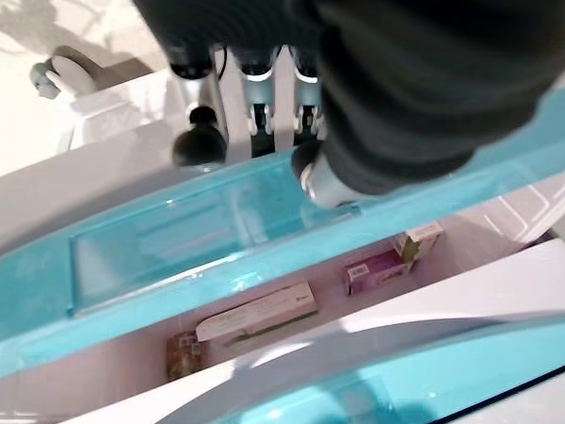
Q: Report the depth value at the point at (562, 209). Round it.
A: 18 cm
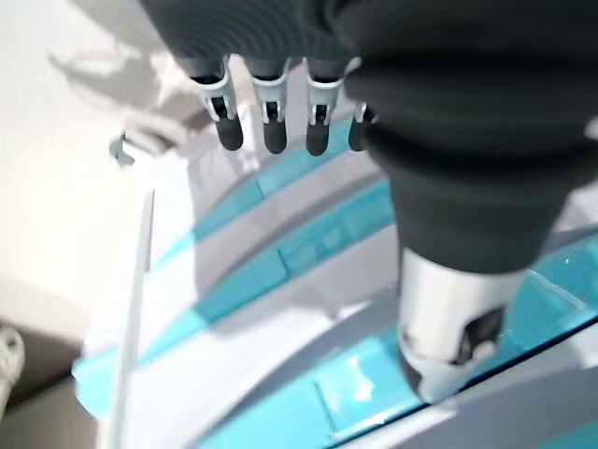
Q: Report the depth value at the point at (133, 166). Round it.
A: 50 cm
